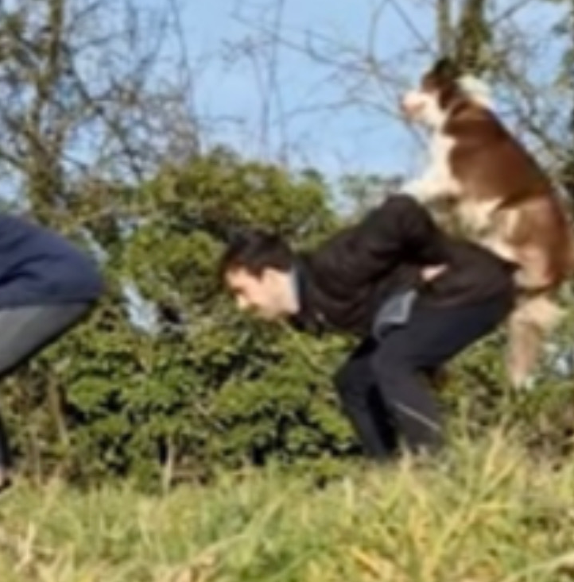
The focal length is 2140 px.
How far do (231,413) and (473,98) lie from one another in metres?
5.48

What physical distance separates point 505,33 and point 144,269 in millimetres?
3860

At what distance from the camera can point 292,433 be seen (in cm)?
1334

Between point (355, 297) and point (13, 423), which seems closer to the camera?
point (355, 297)

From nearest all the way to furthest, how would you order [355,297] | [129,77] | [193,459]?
[355,297] → [193,459] → [129,77]

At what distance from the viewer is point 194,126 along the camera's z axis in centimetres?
1564

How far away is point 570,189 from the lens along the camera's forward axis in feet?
52.2

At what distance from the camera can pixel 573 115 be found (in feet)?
52.5

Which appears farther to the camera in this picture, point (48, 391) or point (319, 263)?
point (48, 391)

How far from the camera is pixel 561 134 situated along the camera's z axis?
16.0m

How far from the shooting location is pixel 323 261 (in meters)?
7.89

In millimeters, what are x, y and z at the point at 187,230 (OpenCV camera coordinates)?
(-651, -394, 13988)

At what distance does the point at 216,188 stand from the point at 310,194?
0.64m

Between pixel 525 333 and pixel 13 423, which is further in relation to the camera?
pixel 13 423

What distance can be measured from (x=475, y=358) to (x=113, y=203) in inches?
117

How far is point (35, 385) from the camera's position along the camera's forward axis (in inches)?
559

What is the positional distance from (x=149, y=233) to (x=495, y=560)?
381 inches

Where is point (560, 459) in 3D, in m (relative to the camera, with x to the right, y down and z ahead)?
(0.78, 0.48, 6.11)

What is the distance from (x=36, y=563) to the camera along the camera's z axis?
4769mm

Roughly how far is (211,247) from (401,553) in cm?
910

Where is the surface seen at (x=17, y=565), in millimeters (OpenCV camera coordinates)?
(-593, 606, 4750)

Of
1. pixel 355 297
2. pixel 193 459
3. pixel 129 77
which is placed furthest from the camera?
pixel 129 77

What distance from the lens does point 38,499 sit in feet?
21.6
